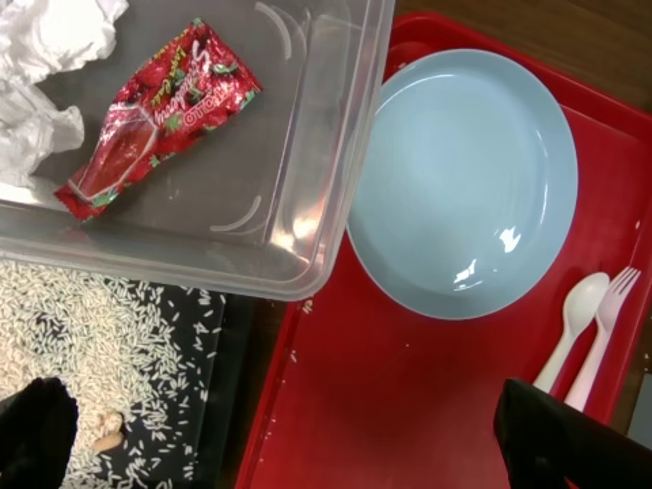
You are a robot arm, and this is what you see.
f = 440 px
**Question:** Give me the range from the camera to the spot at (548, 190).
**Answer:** About 348 mm.

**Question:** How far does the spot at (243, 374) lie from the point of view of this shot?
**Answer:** About 299 mm.

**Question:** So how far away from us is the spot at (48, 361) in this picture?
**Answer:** About 256 mm.

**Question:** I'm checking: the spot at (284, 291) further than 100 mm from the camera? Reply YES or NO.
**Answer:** YES.

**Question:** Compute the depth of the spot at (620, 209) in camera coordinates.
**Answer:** About 387 mm.

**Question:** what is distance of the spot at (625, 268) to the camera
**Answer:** About 394 mm.

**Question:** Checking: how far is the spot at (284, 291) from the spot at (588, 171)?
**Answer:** About 302 mm.

